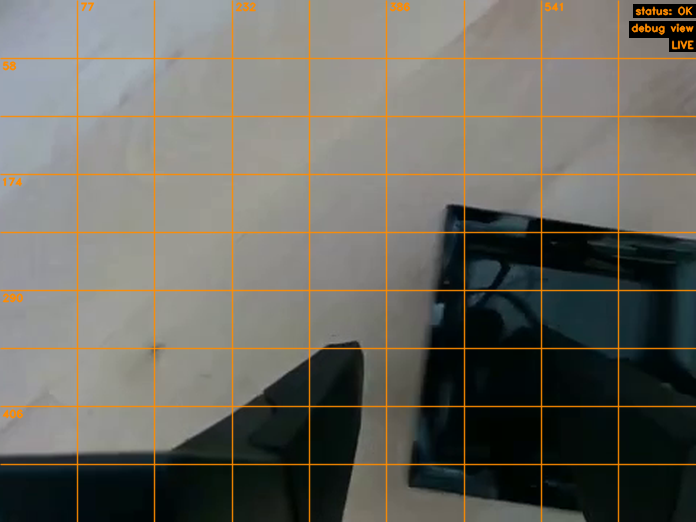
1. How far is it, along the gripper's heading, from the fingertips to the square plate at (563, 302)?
6 millimetres
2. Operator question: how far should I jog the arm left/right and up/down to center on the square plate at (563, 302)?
29 millimetres to the right; 9 millimetres up
